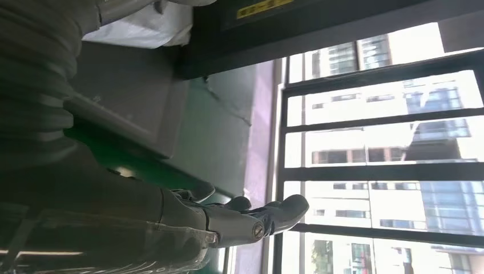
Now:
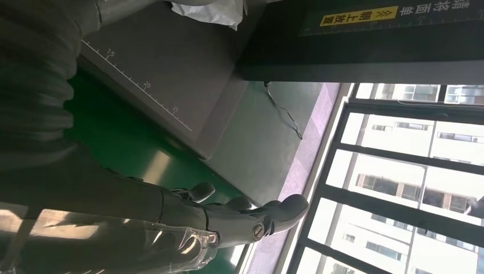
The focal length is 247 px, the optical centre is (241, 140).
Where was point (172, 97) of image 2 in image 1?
[123, 105]
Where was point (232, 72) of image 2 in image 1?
[173, 74]
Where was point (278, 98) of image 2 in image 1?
[219, 92]
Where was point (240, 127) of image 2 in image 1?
[192, 124]
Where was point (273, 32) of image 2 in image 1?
[199, 32]
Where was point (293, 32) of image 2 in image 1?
[217, 29]
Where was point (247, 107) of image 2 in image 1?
[194, 105]
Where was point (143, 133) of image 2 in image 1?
[102, 149]
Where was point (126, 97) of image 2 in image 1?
[80, 112]
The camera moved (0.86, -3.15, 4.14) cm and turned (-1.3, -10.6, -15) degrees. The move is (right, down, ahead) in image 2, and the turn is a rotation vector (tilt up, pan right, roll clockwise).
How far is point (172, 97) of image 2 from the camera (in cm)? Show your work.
Same point in image 1: (123, 105)
Lens distortion: small
With the camera's turn undone = (123, 105) rotated by (1.3, 10.6, 15) degrees = (187, 80)
Disparity in y = 80 - 97 = -17 px
Pixels from centre = 80 - 140 = -60 px
Depth = (focal length * move down - pixels from centre * move ahead) / disparity = (247 * (-3.15) - (-60) * 4.14) / (-17) = (-778.05 - (-248.4)) / (-17) = -529.65 / (-17) = 31.2 cm
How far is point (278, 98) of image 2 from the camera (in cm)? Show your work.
Same point in image 1: (219, 92)
Lens distortion: small
With the camera's turn undone = (219, 92) rotated by (1.3, 10.6, 15) degrees = (278, 88)
Disparity in y = 88 - 98 = -10 px
Pixels from centre = 88 - 140 = -52 px
Depth = (focal length * move down - pixels from centre * move ahead) / disparity = (247 * (-3.15) - (-52) * 4.14) / (-10) = (-778.05 - (-215.28)) / (-10) = -562.77 / (-10) = 56.3 cm
